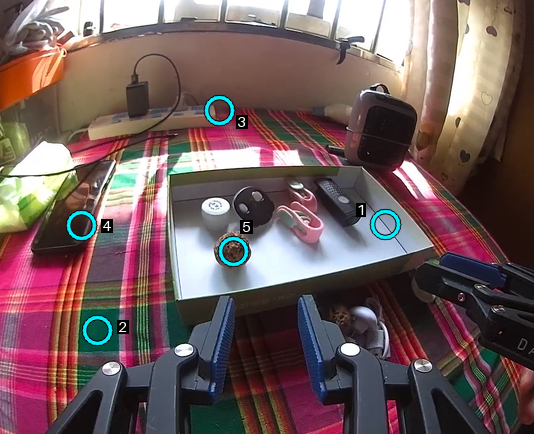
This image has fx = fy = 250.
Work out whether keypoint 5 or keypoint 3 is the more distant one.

keypoint 3

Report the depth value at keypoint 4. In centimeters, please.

20.3

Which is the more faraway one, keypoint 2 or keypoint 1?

keypoint 1

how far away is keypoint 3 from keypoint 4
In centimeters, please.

42.2

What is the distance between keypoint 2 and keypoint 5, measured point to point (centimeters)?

12.5

